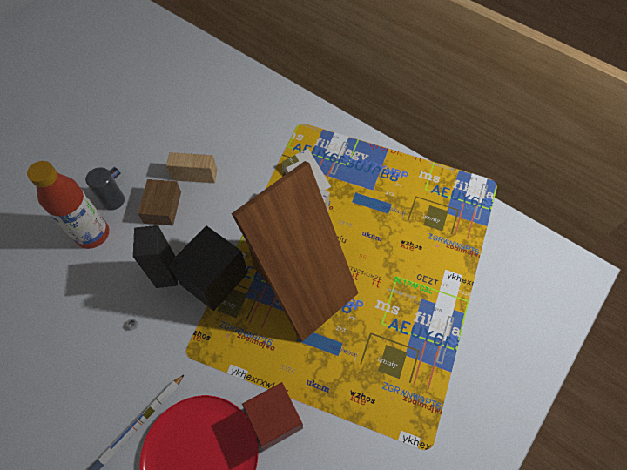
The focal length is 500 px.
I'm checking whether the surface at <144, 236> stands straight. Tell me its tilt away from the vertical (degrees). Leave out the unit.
90
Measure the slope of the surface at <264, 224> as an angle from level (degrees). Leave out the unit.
63
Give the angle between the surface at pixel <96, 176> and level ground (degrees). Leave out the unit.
0
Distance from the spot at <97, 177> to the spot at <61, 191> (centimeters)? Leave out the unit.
9.3
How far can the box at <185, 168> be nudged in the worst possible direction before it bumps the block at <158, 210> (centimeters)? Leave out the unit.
2.0
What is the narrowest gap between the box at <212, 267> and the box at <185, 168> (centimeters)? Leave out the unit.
11.6
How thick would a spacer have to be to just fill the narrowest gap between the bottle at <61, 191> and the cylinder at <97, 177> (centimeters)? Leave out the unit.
1.7
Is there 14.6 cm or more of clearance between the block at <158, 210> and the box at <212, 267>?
No.
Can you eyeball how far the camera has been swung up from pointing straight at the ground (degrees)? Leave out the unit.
27
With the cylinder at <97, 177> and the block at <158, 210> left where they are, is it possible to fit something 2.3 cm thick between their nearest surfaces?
Yes.
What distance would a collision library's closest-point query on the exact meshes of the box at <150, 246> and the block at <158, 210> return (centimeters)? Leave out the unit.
5.7
